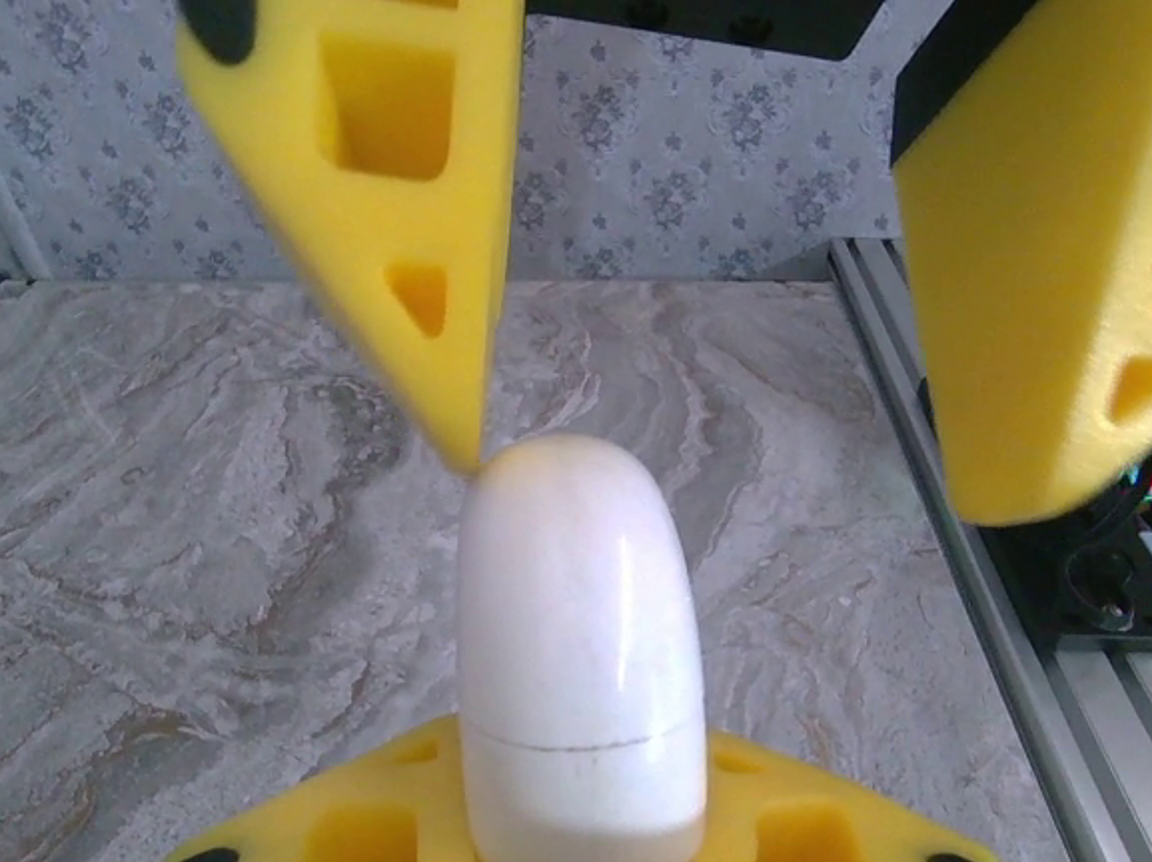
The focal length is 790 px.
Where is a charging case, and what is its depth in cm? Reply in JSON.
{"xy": [579, 659], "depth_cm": 5.7}
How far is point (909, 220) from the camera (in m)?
0.105
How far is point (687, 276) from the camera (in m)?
0.683
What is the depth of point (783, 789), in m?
0.071
